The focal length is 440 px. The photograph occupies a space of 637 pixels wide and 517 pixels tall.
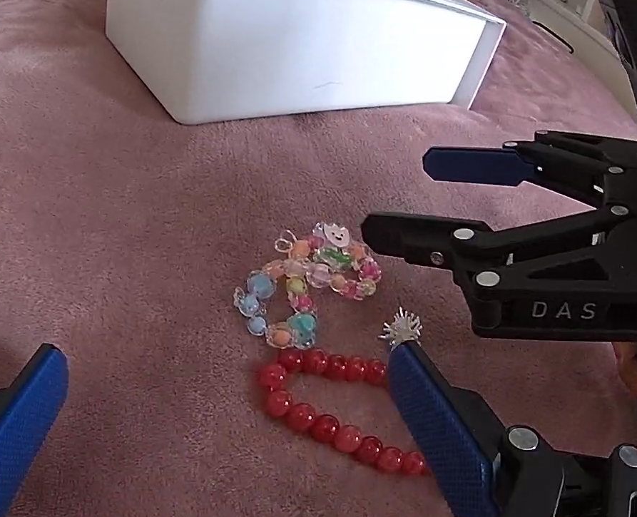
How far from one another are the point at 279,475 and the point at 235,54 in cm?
19.6

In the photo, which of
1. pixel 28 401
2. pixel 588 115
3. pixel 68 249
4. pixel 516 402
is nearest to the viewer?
pixel 28 401

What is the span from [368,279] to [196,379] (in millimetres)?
94

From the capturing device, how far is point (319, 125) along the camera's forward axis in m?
0.280

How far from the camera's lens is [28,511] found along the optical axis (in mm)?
87

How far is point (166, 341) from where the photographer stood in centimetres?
14.6

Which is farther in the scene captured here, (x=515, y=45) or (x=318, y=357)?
(x=515, y=45)

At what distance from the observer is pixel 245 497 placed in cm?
12.4

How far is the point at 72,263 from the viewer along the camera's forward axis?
5.66 inches

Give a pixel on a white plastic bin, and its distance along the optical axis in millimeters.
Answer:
[291, 52], 230 millimeters

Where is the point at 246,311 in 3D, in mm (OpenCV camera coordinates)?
(-27, 20, 164)

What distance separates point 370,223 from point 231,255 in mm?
60

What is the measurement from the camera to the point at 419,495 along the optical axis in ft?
0.468

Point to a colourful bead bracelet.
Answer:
(302,291)

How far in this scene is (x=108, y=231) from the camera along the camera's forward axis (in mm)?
162

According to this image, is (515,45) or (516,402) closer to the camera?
(516,402)

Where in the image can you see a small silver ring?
[403,330]

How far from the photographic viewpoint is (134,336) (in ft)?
0.463

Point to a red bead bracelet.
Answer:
(327, 419)

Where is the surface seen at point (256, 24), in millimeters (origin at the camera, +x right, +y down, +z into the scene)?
(-27, -119, 200)

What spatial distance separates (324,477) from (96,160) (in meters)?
0.167
